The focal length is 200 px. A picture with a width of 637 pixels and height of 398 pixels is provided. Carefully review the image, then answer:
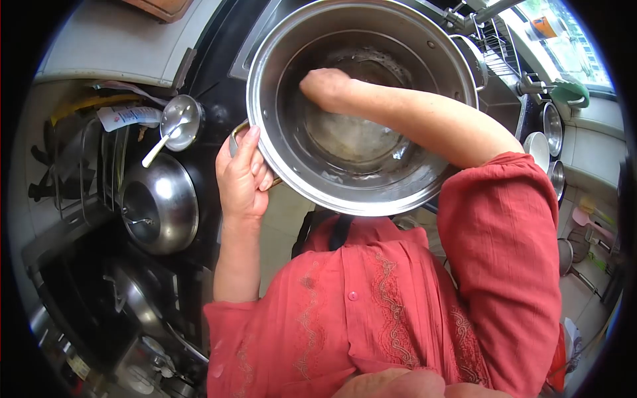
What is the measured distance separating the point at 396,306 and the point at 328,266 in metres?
0.12

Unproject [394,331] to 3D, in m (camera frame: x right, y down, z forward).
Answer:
(0.075, 0.128, 0.173)

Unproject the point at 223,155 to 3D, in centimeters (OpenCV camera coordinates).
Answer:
(-12.3, -6.5, 23.2)

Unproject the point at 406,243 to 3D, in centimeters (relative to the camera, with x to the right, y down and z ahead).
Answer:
(11.6, 5.0, 25.7)

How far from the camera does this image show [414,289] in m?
0.19

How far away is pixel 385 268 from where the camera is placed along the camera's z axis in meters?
0.23

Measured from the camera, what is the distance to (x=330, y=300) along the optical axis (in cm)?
23.8

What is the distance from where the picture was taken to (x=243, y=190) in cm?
21.9

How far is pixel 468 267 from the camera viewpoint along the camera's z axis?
0.14 m

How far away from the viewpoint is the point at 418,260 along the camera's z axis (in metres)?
0.22

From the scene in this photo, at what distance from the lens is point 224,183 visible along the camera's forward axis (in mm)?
217

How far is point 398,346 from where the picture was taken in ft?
0.51

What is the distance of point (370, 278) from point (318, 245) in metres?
0.19

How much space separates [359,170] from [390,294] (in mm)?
252

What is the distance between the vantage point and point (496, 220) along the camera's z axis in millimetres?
126

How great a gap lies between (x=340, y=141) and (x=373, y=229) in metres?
0.19

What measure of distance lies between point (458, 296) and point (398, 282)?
7.3 cm

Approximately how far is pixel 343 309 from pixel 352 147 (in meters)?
0.29
